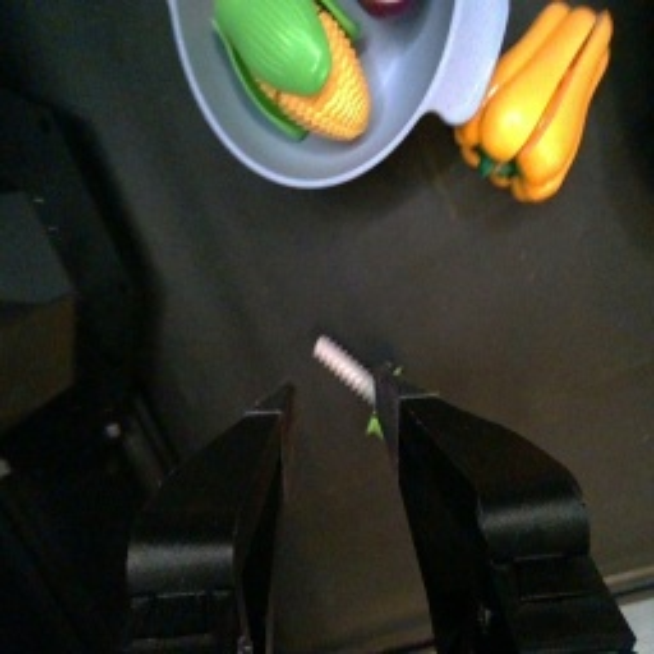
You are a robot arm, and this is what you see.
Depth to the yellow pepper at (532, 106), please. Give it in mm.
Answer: The depth is 162 mm.
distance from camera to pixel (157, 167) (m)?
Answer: Close to 0.261 m.
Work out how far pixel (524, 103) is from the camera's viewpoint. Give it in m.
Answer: Looks like 0.162 m.
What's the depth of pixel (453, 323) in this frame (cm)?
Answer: Pixel (453, 323) sits about 23.2 cm away.
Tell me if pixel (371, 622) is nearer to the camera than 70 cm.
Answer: Yes
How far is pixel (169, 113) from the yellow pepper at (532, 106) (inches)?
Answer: They're about 8.1 in apart.
